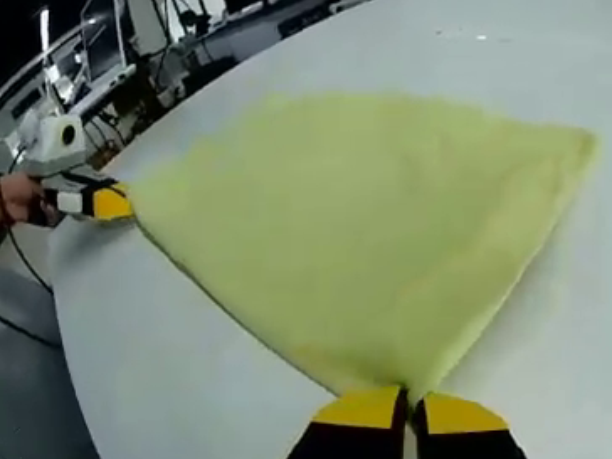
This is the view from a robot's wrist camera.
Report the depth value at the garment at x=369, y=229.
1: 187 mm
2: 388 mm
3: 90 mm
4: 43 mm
1: 187 mm
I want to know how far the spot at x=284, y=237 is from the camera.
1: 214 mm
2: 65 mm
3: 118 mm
1: 214 mm
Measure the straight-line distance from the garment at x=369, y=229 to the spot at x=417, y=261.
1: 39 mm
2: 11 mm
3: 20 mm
1: 39 mm
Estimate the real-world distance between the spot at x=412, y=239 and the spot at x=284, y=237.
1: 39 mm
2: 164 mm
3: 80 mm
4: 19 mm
3: 80 mm
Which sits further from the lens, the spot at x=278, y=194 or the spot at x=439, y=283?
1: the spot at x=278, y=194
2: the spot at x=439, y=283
1: the spot at x=278, y=194
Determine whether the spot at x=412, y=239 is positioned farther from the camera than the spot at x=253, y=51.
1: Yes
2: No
2: No
